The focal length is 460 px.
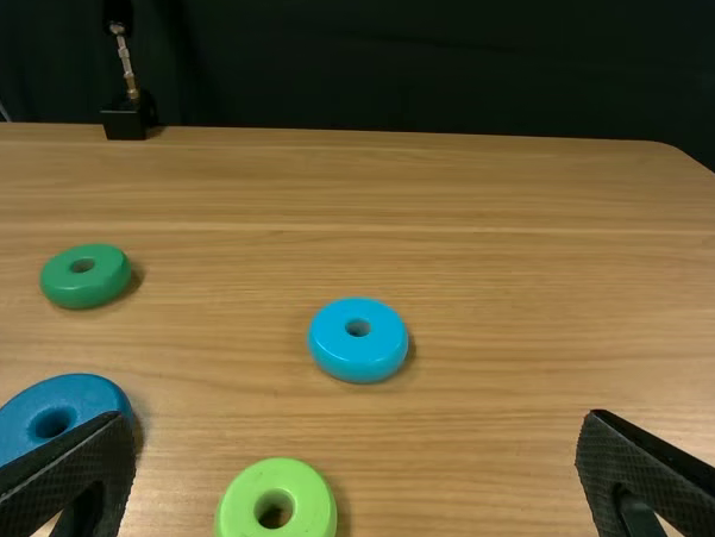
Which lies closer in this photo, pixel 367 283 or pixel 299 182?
pixel 367 283

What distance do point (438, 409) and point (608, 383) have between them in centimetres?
11.5

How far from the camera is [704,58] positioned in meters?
0.616

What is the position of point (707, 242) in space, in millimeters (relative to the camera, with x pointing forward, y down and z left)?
(439, -25, -333)

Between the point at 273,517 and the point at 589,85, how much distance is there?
2.198 ft

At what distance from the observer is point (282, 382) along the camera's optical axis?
27.7cm

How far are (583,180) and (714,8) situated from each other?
0.988ft

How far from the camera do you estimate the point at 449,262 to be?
385mm

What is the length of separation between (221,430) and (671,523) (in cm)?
22.4

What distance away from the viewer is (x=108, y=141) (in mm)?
540

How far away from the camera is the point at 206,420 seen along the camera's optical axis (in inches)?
10.01

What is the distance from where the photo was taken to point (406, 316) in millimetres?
330

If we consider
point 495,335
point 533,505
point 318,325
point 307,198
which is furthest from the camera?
point 307,198

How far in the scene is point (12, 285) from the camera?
1.093ft

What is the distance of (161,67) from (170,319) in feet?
1.543

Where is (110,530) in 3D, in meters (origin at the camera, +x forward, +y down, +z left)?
(0.087, 0.050, 0.047)

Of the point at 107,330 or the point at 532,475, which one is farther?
the point at 107,330

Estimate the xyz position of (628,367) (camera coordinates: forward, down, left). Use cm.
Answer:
(30.5, 6.5, -17.9)

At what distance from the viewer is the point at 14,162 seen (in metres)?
0.487

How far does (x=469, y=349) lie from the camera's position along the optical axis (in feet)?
1.011

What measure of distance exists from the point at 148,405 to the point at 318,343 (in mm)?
103

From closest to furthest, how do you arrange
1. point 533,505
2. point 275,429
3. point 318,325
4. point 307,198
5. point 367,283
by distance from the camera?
point 533,505, point 275,429, point 318,325, point 367,283, point 307,198

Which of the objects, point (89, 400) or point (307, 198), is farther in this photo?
point (307, 198)
